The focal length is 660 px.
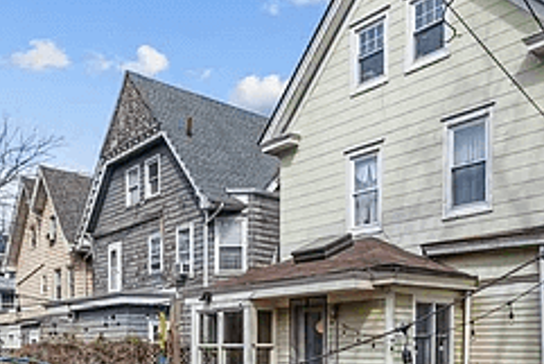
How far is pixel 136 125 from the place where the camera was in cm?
2386

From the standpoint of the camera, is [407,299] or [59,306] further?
[59,306]

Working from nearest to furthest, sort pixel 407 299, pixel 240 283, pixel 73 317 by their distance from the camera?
pixel 407 299, pixel 240 283, pixel 73 317

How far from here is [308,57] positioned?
621 inches

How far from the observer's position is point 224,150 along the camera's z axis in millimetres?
22987

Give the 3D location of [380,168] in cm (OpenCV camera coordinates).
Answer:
(227, -25, 1411)

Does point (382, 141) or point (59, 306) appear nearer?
point (382, 141)

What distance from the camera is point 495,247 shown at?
11587 millimetres

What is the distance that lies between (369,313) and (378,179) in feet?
12.4

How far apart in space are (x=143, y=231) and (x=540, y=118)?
580 inches

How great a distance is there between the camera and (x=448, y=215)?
1270cm

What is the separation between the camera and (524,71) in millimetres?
11964

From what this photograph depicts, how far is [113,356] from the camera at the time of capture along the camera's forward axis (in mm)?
14973

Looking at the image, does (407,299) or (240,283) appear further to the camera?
(240,283)

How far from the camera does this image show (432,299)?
11.4 meters

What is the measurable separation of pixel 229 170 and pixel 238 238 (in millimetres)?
2661

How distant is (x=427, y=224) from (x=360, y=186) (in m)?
2.07

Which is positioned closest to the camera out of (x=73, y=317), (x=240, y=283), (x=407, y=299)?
(x=407, y=299)

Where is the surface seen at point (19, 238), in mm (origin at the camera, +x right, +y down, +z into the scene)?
(-12720, 2893, 32897)

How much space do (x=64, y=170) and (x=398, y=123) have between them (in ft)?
67.2

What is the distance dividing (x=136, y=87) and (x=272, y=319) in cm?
1289

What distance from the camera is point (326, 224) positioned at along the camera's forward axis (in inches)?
593

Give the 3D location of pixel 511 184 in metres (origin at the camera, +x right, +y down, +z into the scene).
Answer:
(4.22, 0.07, 11.87)
